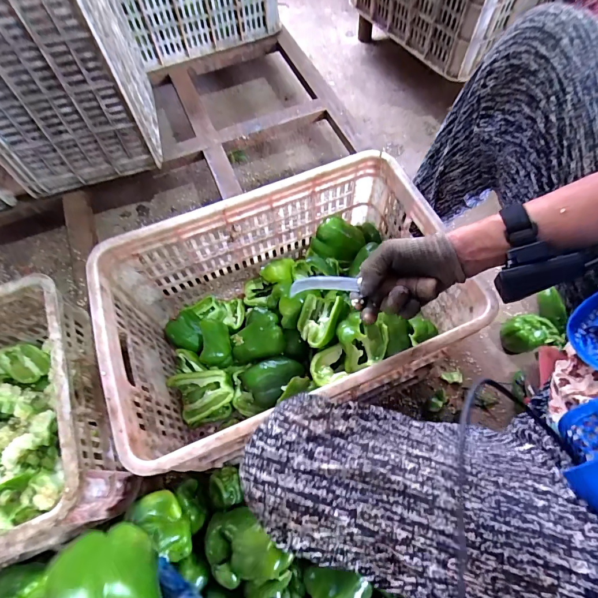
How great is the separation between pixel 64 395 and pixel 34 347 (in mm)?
249

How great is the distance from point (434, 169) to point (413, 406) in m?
0.44

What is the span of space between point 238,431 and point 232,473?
256 millimetres

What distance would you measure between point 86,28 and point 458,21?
825 millimetres

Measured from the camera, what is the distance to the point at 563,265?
34.1 centimetres

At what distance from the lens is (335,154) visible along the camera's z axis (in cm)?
102.3

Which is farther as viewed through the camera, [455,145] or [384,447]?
[455,145]

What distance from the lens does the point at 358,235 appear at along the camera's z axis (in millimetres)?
723

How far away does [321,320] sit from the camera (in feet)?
2.11

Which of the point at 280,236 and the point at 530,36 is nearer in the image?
the point at 530,36

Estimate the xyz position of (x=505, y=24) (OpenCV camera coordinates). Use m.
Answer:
(0.505, -0.669, 0.884)

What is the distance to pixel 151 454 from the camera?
0.47 metres

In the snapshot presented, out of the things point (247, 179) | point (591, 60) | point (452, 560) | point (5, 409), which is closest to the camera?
point (452, 560)

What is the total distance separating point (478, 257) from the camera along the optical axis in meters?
0.39

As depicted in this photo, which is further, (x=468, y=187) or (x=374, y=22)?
(x=374, y=22)

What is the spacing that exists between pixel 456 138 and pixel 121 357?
0.55 m

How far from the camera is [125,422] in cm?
44.7

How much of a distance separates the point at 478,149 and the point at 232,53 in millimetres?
864

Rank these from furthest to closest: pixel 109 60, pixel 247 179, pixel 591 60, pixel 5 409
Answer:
pixel 247 179
pixel 109 60
pixel 5 409
pixel 591 60

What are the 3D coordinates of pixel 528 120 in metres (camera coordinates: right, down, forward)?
(0.242, -0.189, 0.382)

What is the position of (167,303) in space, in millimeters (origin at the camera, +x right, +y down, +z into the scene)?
(-266, 10, 730)

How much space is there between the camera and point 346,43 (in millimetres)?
1209

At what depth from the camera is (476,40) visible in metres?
0.89
